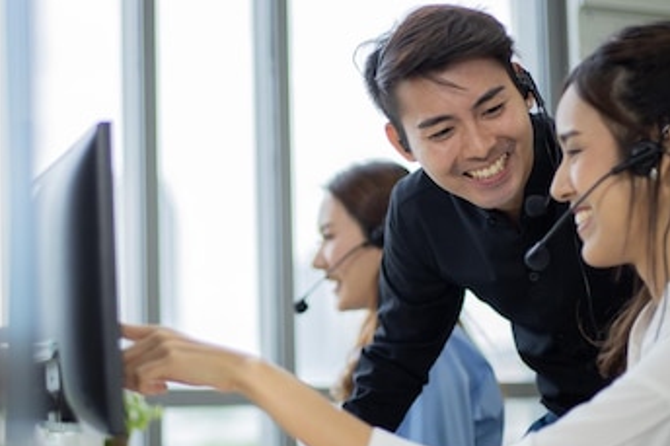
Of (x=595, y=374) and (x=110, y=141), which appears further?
(x=595, y=374)

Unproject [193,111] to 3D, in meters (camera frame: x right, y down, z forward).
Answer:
(-0.41, -0.32, 3.59)

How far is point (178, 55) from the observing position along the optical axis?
3587mm

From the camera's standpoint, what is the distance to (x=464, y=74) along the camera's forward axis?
1.97 metres

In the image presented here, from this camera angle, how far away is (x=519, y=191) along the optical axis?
2047 mm

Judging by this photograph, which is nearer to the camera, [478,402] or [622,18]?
[478,402]

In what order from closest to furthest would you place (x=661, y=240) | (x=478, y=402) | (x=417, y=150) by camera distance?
(x=661, y=240), (x=417, y=150), (x=478, y=402)

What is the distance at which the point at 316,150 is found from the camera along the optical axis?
12.2ft

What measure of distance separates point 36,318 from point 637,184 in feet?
2.23

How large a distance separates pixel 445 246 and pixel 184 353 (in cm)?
96

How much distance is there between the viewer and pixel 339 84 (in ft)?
12.4

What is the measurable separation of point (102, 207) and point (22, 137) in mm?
518

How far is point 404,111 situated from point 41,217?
32.5 inches

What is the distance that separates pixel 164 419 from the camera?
11.2 ft

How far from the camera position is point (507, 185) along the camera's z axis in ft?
6.58

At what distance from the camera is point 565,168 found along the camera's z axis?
1.51m

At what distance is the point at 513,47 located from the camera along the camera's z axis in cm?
207

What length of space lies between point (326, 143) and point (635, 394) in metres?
2.64

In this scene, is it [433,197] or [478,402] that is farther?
[478,402]

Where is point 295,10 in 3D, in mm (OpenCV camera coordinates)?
(-123, -646, 3777)

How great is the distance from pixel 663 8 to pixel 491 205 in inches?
87.2

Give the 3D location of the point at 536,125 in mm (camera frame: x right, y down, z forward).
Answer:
(334, -161, 2082)

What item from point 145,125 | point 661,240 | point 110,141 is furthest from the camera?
point 145,125
